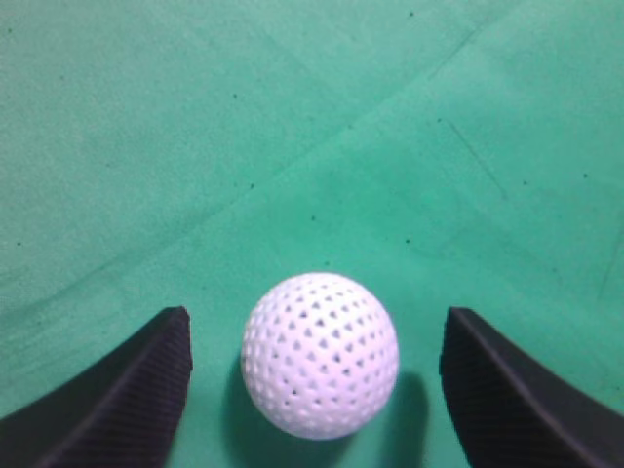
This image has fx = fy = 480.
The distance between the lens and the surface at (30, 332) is 13.9 cm.
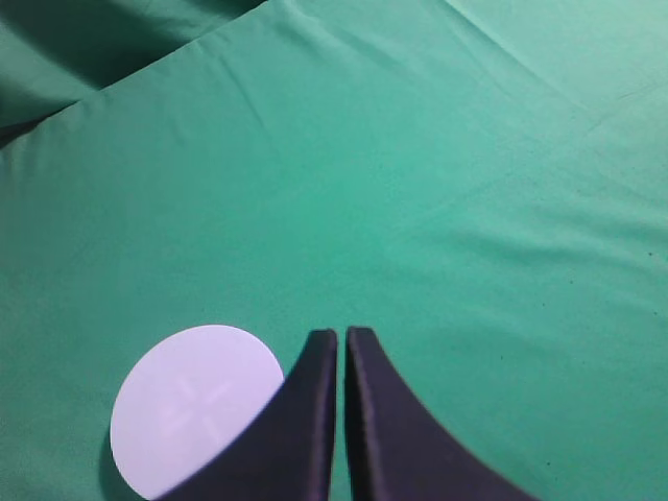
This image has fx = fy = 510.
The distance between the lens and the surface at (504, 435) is 30.1 cm.
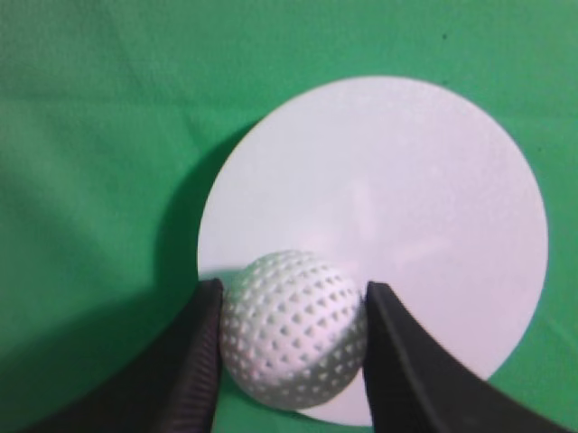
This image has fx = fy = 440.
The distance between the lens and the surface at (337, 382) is 9.8 cm.
